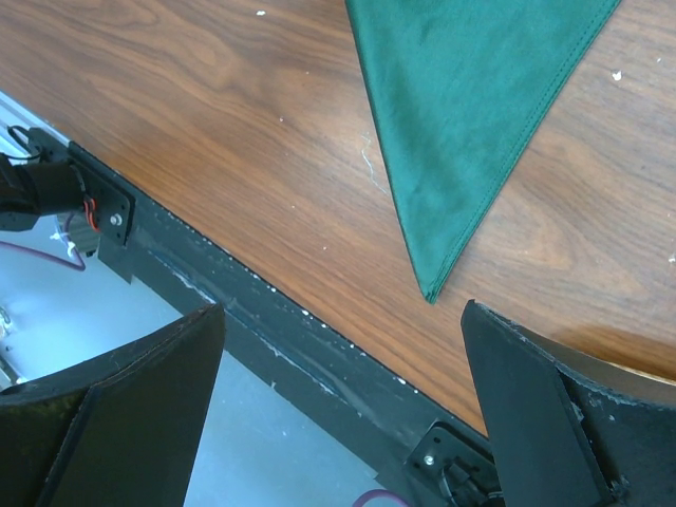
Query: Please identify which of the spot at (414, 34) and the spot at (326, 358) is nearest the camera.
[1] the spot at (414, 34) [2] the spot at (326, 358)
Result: 1
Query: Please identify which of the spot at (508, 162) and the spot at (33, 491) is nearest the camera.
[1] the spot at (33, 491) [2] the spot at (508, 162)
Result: 1
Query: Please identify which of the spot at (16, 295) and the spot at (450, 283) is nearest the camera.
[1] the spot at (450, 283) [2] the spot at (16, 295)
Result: 1
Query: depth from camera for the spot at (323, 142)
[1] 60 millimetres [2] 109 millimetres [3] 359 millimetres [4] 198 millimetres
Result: 3
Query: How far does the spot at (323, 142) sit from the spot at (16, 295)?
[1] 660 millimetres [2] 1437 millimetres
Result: 1
